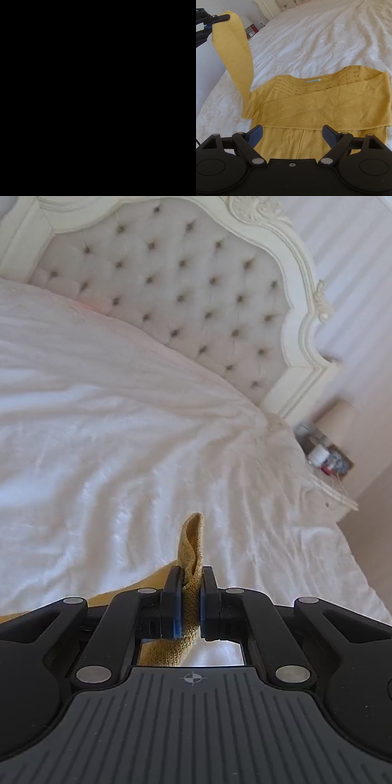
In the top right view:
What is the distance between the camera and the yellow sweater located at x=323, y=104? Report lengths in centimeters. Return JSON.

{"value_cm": 29.3}

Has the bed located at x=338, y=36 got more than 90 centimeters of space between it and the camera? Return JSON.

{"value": false}

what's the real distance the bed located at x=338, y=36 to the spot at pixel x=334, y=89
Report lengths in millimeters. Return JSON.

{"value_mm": 296}

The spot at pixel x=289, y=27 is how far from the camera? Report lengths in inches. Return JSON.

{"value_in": 29.9}

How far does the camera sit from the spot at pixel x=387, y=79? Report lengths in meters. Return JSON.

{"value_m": 0.228}

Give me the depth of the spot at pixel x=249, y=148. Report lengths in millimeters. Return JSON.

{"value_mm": 67}

